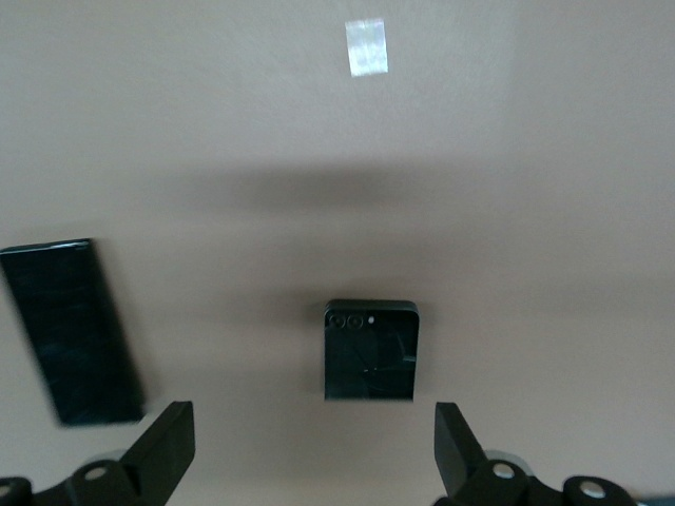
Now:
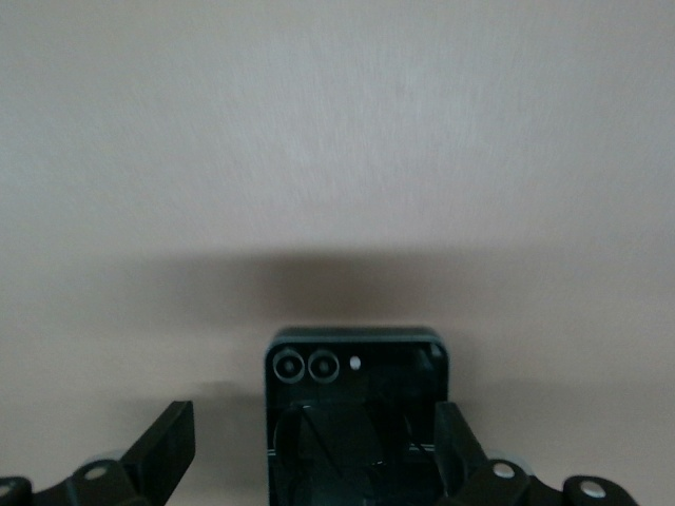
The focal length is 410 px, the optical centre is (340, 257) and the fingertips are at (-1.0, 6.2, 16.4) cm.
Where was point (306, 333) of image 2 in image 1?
[343, 301]
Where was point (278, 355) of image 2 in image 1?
[331, 315]
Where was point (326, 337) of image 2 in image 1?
[355, 306]
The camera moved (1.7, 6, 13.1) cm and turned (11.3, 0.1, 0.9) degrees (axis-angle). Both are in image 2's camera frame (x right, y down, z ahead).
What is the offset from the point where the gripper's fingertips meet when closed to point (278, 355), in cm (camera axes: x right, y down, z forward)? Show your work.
Match in image 1: (331, 315)
Lens distortion: small
Without the rotation = (331, 315) rotated by (-11.3, -0.1, -0.9) degrees = (331, 401)
Shift in x = 331 - 278 = 53 px
Pixels from centre = 331 - 340 = -9 px
Depth = (focal length * move right - pixels from centre * move ahead) / shift = (410 * 1.7 - (-9) * 13.1) / 53 = (697 - (-117.9)) / 53 = 814.9 / 53 = 15.4 cm
Right of the camera = (x - centre x) * depth / focal length = (278 - 340) * 15.4 / 410 = -2.3 cm
Down from the camera = (y - centre y) * depth / focal length = (355 - 257) * 15.4 / 410 = 3.7 cm
Offset = (right, down, depth) - fingertips = (-2.3, 3.7, 15.4) - (-1.0, 6.2, 16.4) = (-1.3, -2.5, -1.0) cm
Between the fingers? no
